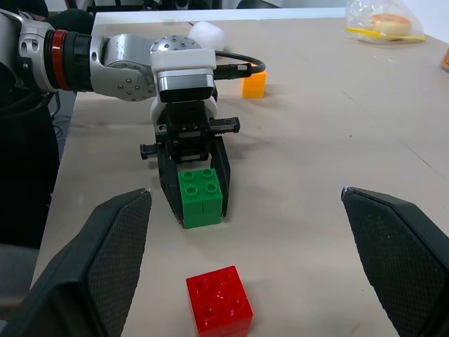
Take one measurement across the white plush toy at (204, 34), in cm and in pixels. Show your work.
True size ~ 6.3 cm
Edge pixels: (191, 28), (224, 44)
Size in the image = sqrt((224 - 191)**2 + (44 - 28)**2) = 37 px
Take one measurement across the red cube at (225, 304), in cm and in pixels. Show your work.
True size ~ 3.0 cm
Edge pixels: (193, 312), (247, 299)
Size in the image = sqrt((247 - 193)**2 + (312 - 299)**2) = 56 px
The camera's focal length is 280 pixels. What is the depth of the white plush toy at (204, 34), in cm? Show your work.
Distance = focal length * true size / size in the image = 280 * 6.3 / 37 = 47.7 cm
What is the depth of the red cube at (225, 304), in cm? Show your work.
Distance = focal length * true size / size in the image = 280 * 3.0 / 56 = 15.0 cm
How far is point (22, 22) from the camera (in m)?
0.255
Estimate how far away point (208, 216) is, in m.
0.217
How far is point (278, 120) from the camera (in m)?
0.338
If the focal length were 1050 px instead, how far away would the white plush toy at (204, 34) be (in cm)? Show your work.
Distance = focal length * true size / size in the image = 1050 * 6.3 / 37 = 178.8 cm
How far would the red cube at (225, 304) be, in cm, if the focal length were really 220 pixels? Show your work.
Distance = focal length * true size / size in the image = 220 * 3.0 / 56 = 11.8 cm
